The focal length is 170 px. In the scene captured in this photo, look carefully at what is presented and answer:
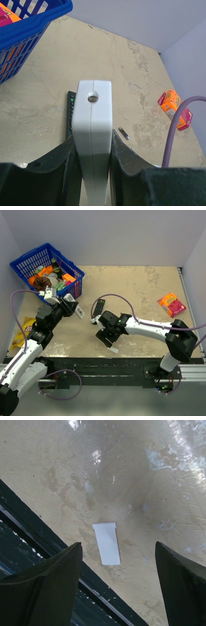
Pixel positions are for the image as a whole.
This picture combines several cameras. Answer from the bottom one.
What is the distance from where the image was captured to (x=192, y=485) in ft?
0.505

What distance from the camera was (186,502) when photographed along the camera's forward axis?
0.534ft

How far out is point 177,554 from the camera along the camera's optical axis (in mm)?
108

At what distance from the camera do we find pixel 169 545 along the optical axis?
192 mm

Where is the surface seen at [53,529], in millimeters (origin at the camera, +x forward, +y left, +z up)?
(209, 59, -8)

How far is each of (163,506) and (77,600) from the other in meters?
0.196

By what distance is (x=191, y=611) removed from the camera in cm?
7.0

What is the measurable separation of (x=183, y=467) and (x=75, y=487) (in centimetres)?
10.7

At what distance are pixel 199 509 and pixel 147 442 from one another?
0.277 feet

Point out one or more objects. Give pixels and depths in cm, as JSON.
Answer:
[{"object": "cover", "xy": [107, 542], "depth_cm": 20.3}]

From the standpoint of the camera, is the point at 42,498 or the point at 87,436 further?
the point at 42,498

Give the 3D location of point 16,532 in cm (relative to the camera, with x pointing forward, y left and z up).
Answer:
(21.9, 10.6, -1.2)

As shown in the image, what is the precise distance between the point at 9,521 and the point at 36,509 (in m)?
0.044

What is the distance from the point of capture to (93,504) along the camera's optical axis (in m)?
0.183

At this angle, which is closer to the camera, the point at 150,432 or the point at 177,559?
the point at 177,559

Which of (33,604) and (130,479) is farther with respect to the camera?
(130,479)

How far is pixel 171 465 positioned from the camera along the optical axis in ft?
0.489

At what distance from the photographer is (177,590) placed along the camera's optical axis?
8.8cm
